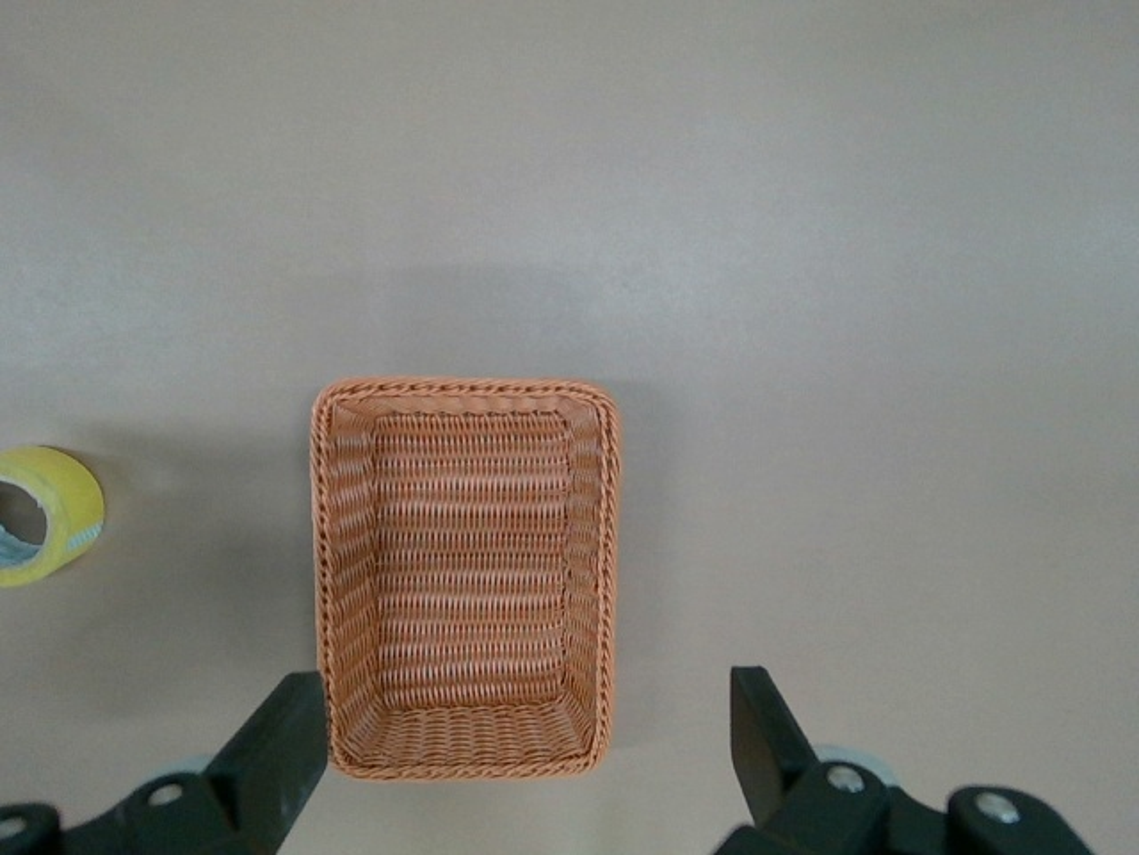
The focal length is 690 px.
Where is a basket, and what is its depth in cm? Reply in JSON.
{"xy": [465, 494], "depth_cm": 60.9}
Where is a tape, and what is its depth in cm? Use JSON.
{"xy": [61, 485], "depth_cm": 55.7}
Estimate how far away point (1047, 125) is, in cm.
58.9
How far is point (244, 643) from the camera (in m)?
0.62
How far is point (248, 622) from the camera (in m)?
0.62
